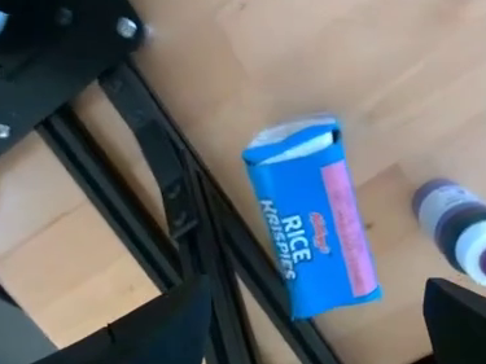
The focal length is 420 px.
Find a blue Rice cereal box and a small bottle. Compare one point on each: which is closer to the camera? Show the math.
Blue Rice cereal box: at (294, 154), depth ≈ 15.1 cm
Small bottle: at (478, 242), depth ≈ 19.0 cm
Compare the depths: 15.1 < 19.0
Answer: blue Rice cereal box
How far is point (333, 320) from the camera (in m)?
0.314
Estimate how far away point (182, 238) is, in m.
0.232
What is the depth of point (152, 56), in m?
0.264
